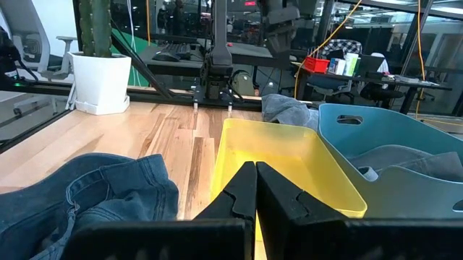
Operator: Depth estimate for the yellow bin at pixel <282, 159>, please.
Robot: approx. 495 mm
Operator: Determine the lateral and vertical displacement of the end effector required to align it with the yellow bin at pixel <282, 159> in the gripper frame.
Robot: 89 mm right, 176 mm down
